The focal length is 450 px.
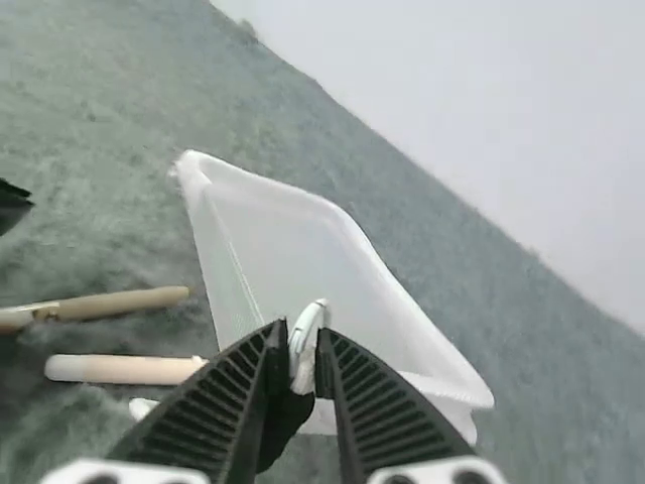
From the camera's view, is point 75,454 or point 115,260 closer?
point 75,454

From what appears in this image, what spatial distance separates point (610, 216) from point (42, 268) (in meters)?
0.519

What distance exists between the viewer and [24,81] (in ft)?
1.039

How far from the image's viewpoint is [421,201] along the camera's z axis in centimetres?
47.9

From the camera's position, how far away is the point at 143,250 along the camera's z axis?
26.4 centimetres

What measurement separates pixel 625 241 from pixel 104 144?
0.512m

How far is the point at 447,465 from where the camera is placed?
0.253ft

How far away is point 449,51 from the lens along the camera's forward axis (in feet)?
1.639

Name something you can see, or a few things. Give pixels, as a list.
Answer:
- pouch [276,247]

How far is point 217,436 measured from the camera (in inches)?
3.35

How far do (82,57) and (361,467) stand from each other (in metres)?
0.390

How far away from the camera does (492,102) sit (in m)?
0.500

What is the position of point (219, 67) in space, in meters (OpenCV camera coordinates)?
(-0.113, -0.176, 0.457)

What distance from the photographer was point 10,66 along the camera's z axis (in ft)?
1.051

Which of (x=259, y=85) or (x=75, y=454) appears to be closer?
(x=75, y=454)

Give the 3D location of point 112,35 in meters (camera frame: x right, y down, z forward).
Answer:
(-0.192, -0.180, 0.398)

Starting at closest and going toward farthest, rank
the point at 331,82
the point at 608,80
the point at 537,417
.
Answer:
the point at 537,417 < the point at 608,80 < the point at 331,82

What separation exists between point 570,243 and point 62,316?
0.502 meters
